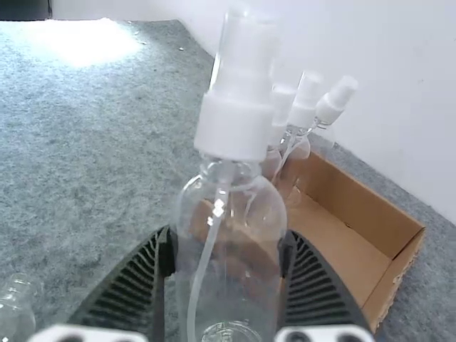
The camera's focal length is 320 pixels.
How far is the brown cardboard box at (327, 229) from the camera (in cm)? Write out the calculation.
True size ≈ 14.0 cm
Edges: (286, 200), (400, 280)
Apparent size = √((400 - 286)² + (280 - 200)²) = 139 px
Depth = focal length × true size / apparent size = 320 × 14.0 / 139 = 32.2 cm
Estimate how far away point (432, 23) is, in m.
0.385
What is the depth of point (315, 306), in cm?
8.6
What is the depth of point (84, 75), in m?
0.471
